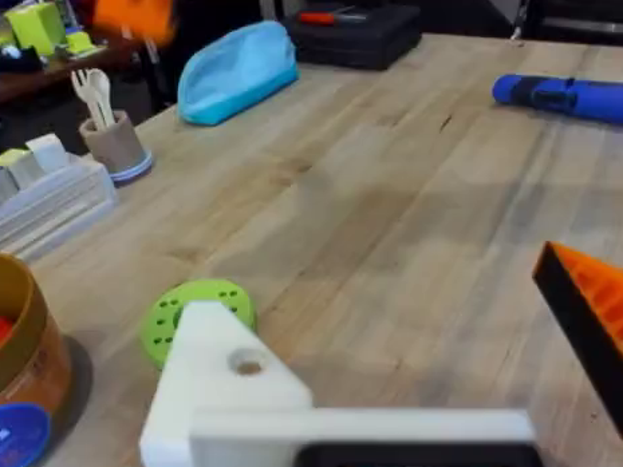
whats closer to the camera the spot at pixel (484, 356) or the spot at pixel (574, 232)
The spot at pixel (484, 356)
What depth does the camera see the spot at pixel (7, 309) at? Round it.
14 inches
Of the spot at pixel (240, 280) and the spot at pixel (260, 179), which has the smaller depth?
The spot at pixel (240, 280)
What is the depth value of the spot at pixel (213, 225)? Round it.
20 inches
